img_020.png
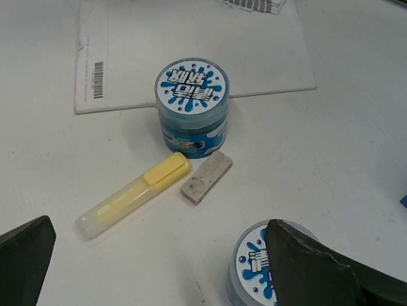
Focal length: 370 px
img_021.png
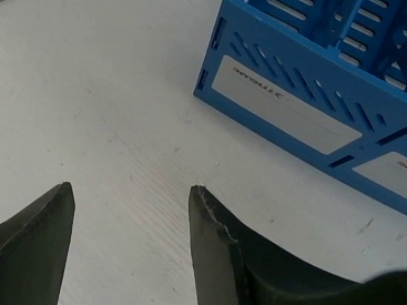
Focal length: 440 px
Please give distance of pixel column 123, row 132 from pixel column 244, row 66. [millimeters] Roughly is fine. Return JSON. {"result_mm": 108}
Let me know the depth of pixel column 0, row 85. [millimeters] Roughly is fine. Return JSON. {"result_mm": 303}
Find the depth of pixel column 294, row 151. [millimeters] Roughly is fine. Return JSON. {"result_mm": 313}
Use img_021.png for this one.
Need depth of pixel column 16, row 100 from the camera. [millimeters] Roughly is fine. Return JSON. {"result_mm": 302}
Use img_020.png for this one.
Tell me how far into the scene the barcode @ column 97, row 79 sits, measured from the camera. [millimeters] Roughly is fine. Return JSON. {"result_mm": 411}
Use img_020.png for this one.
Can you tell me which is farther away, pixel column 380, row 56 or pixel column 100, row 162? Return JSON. {"result": "pixel column 380, row 56"}
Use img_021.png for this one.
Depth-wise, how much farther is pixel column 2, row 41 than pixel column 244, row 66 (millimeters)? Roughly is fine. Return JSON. {"result_mm": 68}
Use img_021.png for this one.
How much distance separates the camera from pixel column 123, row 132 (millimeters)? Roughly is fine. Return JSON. {"result_mm": 307}
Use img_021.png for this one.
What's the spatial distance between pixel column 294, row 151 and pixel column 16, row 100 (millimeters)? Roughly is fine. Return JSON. {"result_mm": 203}
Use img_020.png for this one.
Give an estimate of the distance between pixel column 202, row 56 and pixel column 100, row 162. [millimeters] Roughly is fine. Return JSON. {"result_mm": 165}
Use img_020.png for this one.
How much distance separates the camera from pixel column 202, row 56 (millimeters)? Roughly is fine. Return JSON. {"result_mm": 424}
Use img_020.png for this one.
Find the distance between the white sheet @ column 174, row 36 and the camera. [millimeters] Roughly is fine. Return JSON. {"result_mm": 439}
